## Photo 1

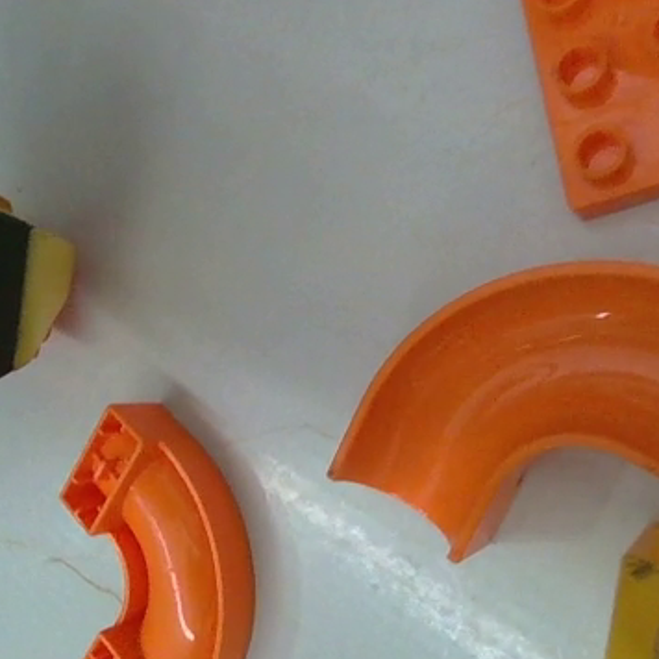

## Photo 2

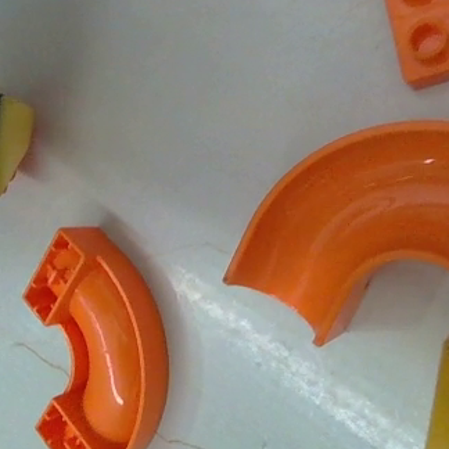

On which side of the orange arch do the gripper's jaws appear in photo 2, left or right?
Right.
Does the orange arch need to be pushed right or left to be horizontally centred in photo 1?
Right.
